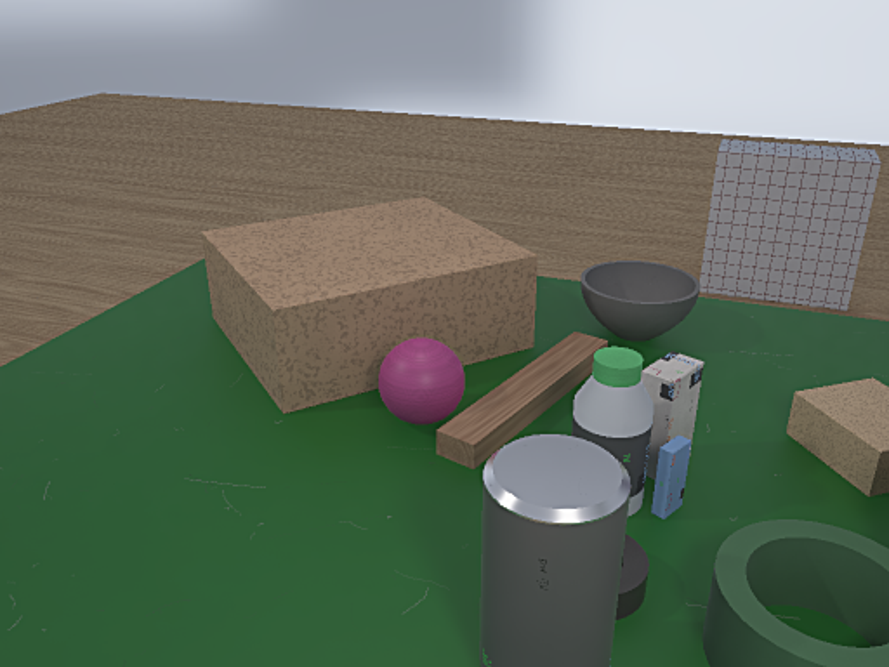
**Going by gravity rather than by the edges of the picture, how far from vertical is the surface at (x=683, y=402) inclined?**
about 0°

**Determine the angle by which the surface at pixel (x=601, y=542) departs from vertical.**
about 0°

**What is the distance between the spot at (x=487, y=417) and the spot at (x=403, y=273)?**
about 14.8 cm

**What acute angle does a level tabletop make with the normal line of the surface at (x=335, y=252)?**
about 90°

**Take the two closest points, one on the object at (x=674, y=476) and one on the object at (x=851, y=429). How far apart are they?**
about 12.4 cm

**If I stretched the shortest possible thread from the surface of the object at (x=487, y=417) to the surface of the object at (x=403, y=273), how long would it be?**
about 3.4 cm

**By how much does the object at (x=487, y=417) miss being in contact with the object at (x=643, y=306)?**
about 2.4 cm

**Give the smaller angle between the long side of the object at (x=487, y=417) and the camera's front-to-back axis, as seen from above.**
about 37°

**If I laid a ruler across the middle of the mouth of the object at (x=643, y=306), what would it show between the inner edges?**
about 10.1 cm

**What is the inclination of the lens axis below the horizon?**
about 25°

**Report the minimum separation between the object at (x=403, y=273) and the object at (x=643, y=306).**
about 5.0 cm

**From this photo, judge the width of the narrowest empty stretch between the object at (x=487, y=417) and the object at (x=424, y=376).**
about 0.8 cm

